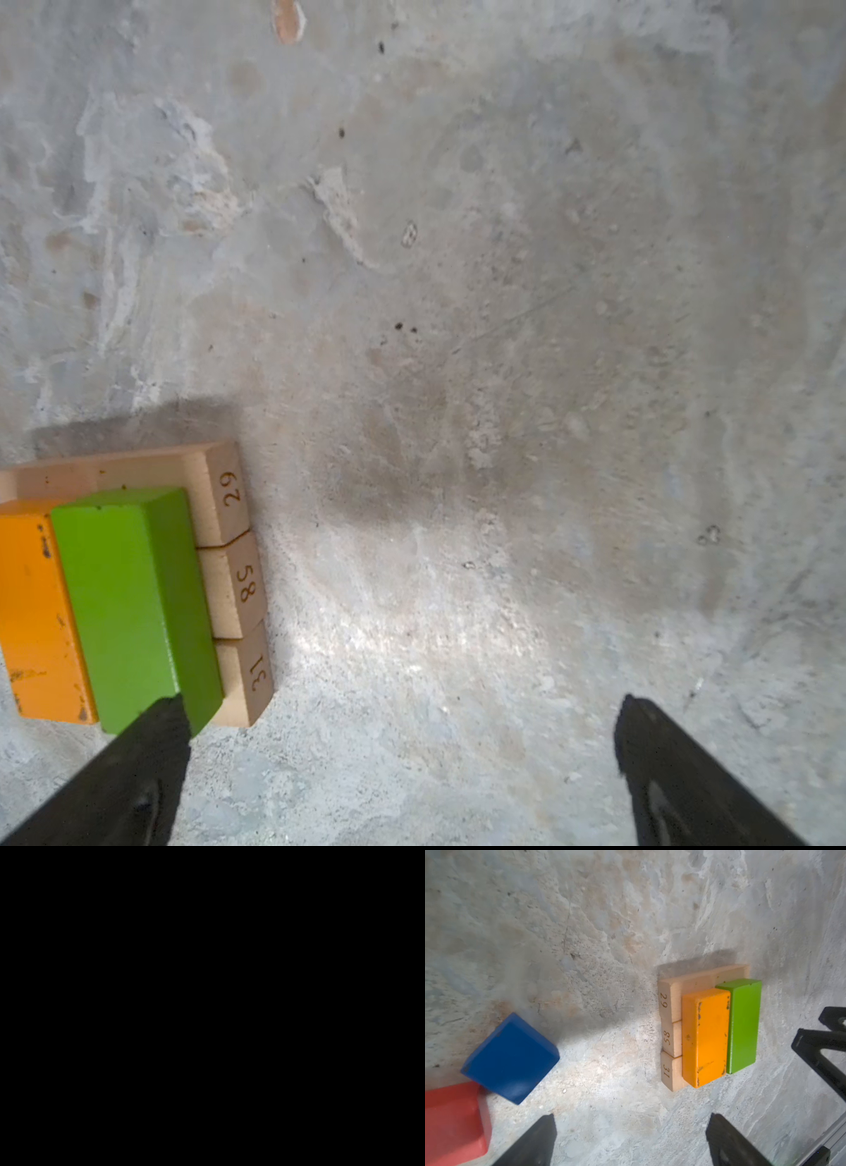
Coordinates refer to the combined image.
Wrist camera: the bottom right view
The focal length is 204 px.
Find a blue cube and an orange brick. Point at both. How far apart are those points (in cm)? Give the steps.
Blue cube: pixel (510, 1058), depth ≈ 9.4 cm
Orange brick: pixel (705, 1037), depth ≈ 13.0 cm
Offset across the image ≈ 10.3 cm
Depth offset = 13.0 − 9.4 = 3.6 cm
Distance = √(offset across the image² + depth offset²) = √(10.3² + 3.6²) = 10.9 cm
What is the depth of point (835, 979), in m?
0.254
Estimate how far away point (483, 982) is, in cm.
9.6
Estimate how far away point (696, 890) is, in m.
0.138
